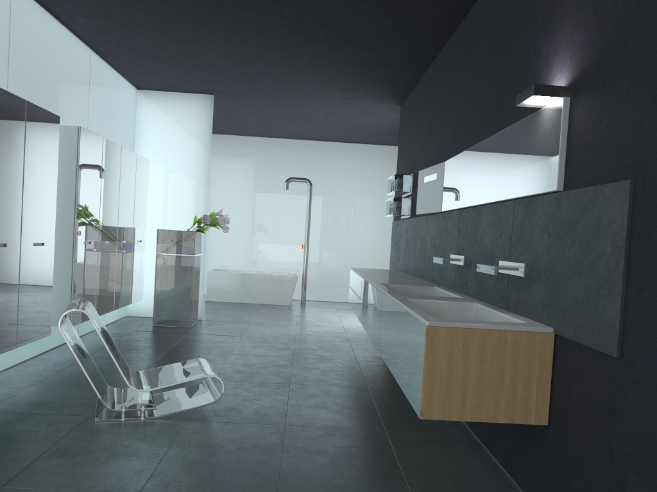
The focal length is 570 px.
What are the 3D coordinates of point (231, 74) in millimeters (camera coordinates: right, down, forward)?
(-1403, -2656, 8210)

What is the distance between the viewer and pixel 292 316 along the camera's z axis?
35.2 ft

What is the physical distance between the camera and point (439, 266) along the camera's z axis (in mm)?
6026

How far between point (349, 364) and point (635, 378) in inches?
183

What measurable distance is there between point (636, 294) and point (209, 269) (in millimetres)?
11641

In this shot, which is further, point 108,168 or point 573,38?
point 108,168

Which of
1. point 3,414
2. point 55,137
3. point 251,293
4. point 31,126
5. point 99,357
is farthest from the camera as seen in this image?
point 251,293

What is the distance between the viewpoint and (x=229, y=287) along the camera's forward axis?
481 inches

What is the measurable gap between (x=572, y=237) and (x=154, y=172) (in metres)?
7.76

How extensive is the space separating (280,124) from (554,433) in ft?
31.5

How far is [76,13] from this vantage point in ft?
20.2

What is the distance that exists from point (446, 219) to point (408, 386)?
8.75 ft

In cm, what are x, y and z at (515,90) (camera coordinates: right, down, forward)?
(135, -121, 411)

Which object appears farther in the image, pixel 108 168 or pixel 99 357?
pixel 108 168

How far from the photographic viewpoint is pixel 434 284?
6078 mm

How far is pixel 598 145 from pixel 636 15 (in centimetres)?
60

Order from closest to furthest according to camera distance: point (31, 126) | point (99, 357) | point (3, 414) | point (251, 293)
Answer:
point (3, 414) < point (31, 126) < point (99, 357) < point (251, 293)

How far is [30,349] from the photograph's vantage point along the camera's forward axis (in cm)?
621

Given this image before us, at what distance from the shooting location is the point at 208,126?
9.45 meters

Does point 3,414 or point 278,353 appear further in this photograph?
point 278,353

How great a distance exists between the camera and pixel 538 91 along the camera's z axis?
10.7 feet

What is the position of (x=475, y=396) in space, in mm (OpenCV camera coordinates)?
(831, 779, 3212)

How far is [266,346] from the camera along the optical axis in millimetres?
7660
